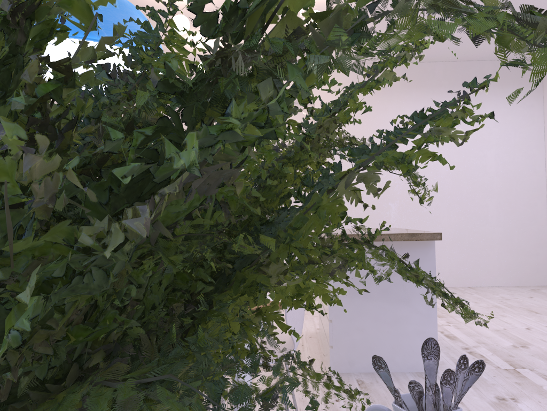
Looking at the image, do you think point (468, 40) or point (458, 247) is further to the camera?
point (458, 247)

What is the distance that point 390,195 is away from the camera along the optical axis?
20.2 feet

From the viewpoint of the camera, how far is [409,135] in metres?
0.22

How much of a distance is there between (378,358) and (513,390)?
2483 millimetres

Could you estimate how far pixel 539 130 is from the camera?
6.12m

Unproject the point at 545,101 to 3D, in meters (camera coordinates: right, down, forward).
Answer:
(3.49, -1.33, 6.08)

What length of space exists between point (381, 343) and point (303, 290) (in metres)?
2.81

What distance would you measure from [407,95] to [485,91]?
250 inches

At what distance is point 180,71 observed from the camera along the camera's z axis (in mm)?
250

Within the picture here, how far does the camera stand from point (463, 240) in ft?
20.1

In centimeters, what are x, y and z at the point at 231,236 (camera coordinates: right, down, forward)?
(-2, 2, 23)

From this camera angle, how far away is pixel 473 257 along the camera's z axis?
6112 mm

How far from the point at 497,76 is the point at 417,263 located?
91mm

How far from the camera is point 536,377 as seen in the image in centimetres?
274

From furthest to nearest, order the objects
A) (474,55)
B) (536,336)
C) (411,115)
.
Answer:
(474,55)
(536,336)
(411,115)

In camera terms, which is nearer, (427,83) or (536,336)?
(536,336)

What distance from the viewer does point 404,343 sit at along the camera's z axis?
286 centimetres

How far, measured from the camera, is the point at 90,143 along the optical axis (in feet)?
0.69

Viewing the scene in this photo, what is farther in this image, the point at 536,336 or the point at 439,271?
the point at 439,271

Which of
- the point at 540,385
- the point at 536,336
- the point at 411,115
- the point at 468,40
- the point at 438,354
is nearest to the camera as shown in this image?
the point at 411,115

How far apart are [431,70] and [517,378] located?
14.7ft

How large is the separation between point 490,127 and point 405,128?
660 cm

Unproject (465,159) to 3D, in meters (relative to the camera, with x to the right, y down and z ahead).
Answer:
(2.48, -0.59, 6.14)
